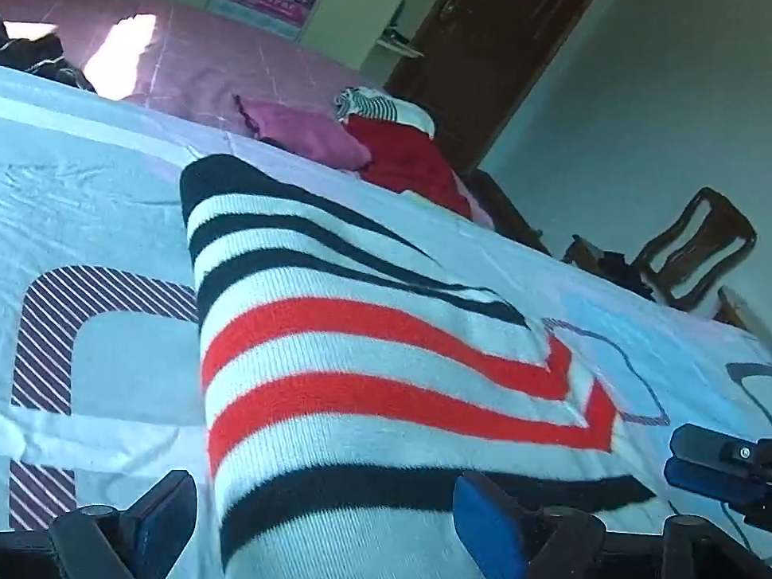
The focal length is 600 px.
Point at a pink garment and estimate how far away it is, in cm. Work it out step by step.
Location: (304, 136)
Edges: (234, 104), (370, 154)
Span in the image = √((370 − 234)² + (154 − 104)²) = 145 px
Real span ≈ 30.3 cm
Depth = focal length × real span ÷ span in the image = 600 × 30.3 ÷ 145 = 125.4 cm
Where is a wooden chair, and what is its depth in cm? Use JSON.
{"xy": [694, 252], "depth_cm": 210.4}
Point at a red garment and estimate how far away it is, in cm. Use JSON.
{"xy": [407, 160], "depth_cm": 134.5}
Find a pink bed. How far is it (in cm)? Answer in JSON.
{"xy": [200, 52], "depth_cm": 133.2}
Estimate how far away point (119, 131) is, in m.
0.36
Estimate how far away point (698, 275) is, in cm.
212.6
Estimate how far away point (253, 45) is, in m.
1.61
